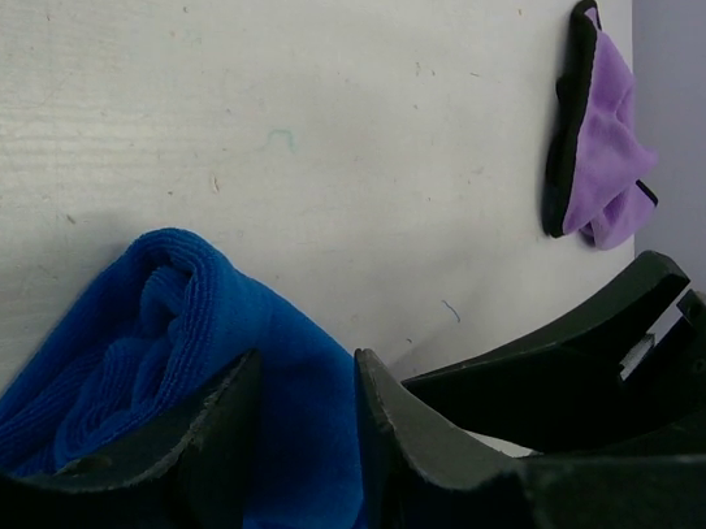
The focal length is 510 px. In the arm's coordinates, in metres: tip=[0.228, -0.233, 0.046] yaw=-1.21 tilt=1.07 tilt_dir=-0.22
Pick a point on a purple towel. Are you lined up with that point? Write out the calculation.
Purple towel: pixel (596, 198)
Where the gripper would land if it went straight down: (292, 355)
Offset right in the image ~ 0.312 m
Offset up in the image ~ 0.080 m
Image right, in the arm's axes = (cos(yaw), sin(yaw)) = (cos(-1.21), sin(-1.21)) = (0.353, -0.936)
Image up, in the arm's axes = (-sin(yaw), cos(yaw)) = (0.936, 0.353)
Move = offset right * image right + offset up * image up = 0.312 * (0.353, -0.936) + 0.080 * (0.936, 0.353) = (0.185, -0.264) m
New position = tip + move = (0.228, -0.233) + (0.185, -0.264) = (0.413, -0.497) m
Distance to move = sqrt(0.185**2 + (-0.264)**2) = 0.322 m
Lined up (within 0.02 m)? 0.322 >= 0.02, so no
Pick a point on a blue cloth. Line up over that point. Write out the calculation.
Blue cloth: pixel (172, 312)
Where the gripper would land if it went straight down: (292, 355)
Offset right in the image ~ -0.035 m
Offset up in the image ~ 0.014 m
Image right, in the arm's axes = (cos(yaw), sin(yaw)) = (cos(-1.21), sin(-1.21)) = (0.353, -0.936)
Image up, in the arm's axes = (-sin(yaw), cos(yaw)) = (0.936, 0.353)
Move = offset right * image right + offset up * image up = -0.035 * (0.353, -0.936) + 0.014 * (0.936, 0.353) = (0.001, 0.038) m
New position = tip + move = (0.228, -0.233) + (0.001, 0.038) = (0.229, -0.195) m
Distance to move = sqrt(0.001**2 + 0.038**2) = 0.038 m
Lined up already (within 0.02 m)? 0.038 >= 0.02, so no
